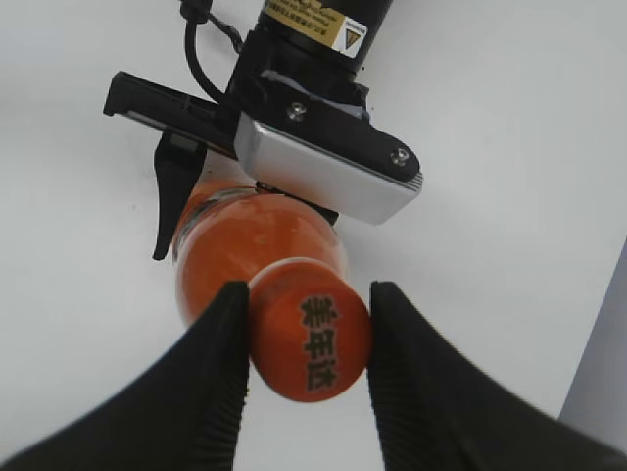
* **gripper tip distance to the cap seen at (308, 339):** 18 mm
